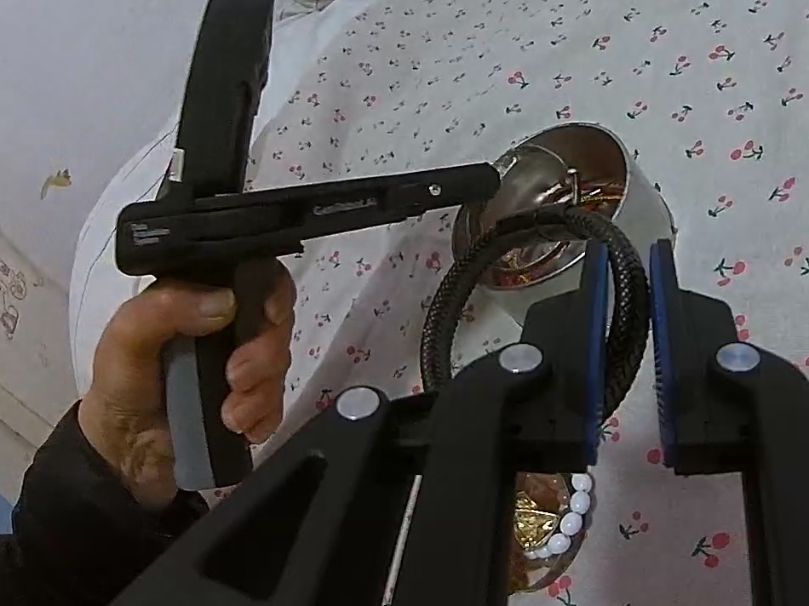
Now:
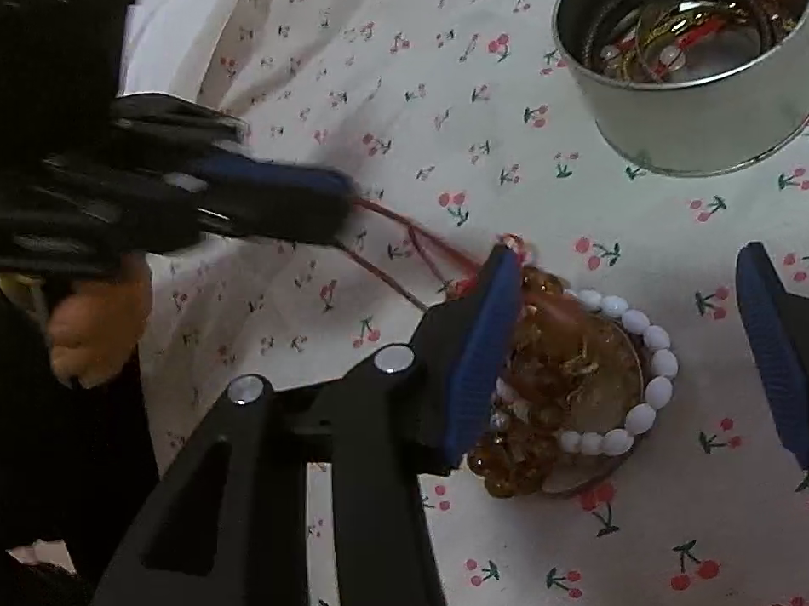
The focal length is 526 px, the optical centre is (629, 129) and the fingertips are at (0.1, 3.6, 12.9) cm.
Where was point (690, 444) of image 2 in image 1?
[614, 535]
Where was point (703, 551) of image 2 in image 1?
out of view
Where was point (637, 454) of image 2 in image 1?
[580, 551]
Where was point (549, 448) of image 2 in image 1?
[514, 554]
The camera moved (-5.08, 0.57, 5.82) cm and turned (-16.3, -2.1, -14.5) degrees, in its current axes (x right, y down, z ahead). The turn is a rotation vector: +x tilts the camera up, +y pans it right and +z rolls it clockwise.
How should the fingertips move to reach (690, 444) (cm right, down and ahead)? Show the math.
Same point in image 1: (614, 535)
Lens distortion: too large to triangulate
Depth by eye ≈ 13.7 cm
Right of the camera ≈ 1.8 cm
Down from the camera ≈ 9.5 cm
Offset = (right, down, depth) − fingertips = (1.8, 9.5, 13.7) − (0.1, 3.6, 12.9) = (1.7, 5.9, 0.8) cm
If I closed now, would that point be between the fingertips? no
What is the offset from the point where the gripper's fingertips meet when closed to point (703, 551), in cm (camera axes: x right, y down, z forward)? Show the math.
Same point in image 1: out of view, so can't triangulate
Depth by eye ≈ 11.1 cm
Right of the camera ≈ 2.1 cm
Down from the camera ≈ 11.9 cm
Offset = (right, down, depth) − fingertips = (2.1, 11.9, 11.1) − (0.1, 3.6, 12.9) = (2.0, 8.3, -1.8) cm
If I closed now, would that point be between the fingertips? no
